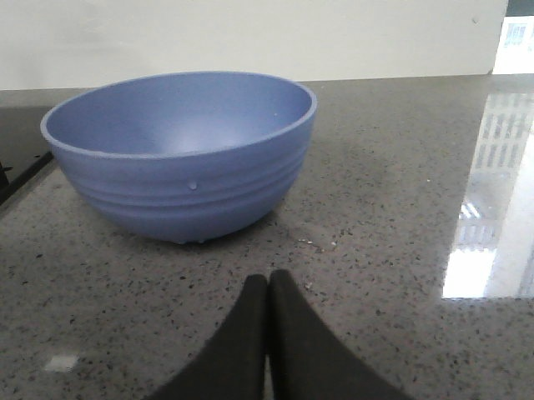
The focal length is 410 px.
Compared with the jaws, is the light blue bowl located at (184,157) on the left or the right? left
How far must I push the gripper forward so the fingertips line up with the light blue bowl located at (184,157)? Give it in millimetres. 66 millimetres
